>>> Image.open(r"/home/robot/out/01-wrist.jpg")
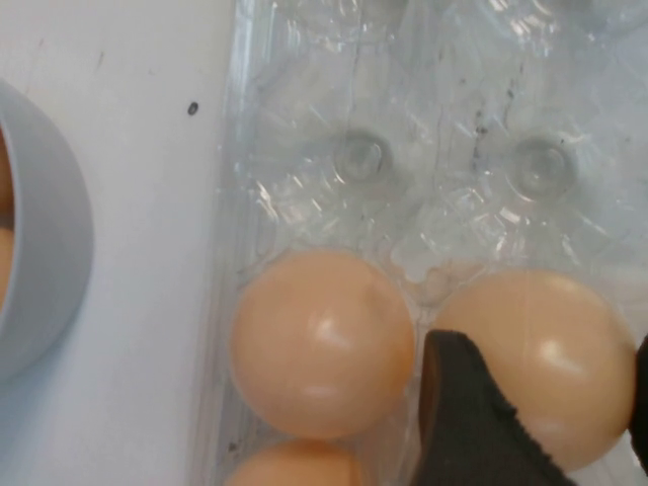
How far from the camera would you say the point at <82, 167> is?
Roughly 0.169 m
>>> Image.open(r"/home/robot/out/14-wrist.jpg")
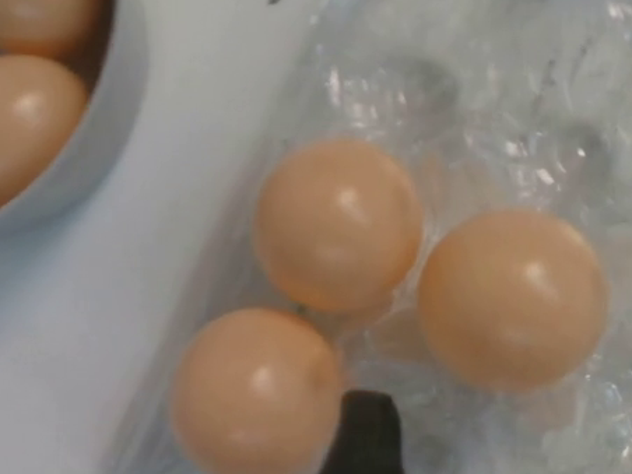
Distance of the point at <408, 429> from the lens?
Roughly 0.206 m
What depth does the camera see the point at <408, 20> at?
Roughly 0.227 m
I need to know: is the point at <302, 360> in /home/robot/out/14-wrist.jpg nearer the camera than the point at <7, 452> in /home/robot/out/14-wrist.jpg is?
Yes
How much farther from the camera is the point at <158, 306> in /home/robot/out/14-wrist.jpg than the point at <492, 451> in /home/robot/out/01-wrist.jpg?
0.156 m
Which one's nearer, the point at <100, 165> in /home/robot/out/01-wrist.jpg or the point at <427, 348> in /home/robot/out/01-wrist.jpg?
The point at <427, 348> in /home/robot/out/01-wrist.jpg
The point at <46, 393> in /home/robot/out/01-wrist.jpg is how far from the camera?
Roughly 0.169 m
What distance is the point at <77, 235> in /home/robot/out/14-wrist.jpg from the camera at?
Roughly 0.237 m
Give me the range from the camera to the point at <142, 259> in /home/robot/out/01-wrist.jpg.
Roughly 0.165 m
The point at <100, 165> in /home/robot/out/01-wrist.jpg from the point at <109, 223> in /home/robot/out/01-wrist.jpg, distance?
Roughly 0.016 m
